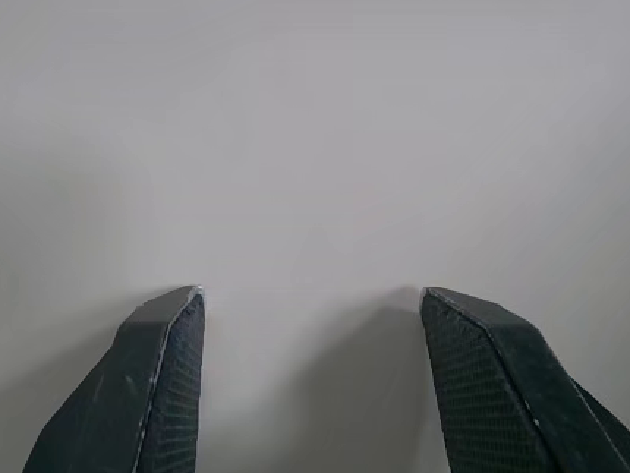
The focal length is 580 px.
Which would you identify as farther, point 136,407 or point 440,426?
point 440,426

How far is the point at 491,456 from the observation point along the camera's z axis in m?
0.074

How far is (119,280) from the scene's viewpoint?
0.102 m

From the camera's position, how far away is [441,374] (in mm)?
97

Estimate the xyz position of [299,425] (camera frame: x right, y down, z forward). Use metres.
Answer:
(-0.003, 0.032, 0.098)

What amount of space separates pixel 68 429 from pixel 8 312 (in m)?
0.044

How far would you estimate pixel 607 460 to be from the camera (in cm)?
6.3

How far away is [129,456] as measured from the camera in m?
0.059

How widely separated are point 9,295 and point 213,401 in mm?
41

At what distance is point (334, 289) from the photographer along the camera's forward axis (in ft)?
0.352

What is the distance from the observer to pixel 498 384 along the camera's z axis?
73 mm

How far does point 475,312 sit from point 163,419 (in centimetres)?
4.7

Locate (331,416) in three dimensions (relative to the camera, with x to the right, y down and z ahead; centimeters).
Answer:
(0.3, 3.1, 9.9)

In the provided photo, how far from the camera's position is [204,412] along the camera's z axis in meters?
0.096

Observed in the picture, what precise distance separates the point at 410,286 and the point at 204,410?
0.044 meters

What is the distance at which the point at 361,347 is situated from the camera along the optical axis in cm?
10.4

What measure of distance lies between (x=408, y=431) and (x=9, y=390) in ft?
0.223

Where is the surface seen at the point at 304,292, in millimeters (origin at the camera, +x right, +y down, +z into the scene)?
(-2, 10, 106)

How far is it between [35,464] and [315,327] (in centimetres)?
5.5

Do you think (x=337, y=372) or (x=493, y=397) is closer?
(x=493, y=397)

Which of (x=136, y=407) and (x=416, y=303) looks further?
(x=416, y=303)
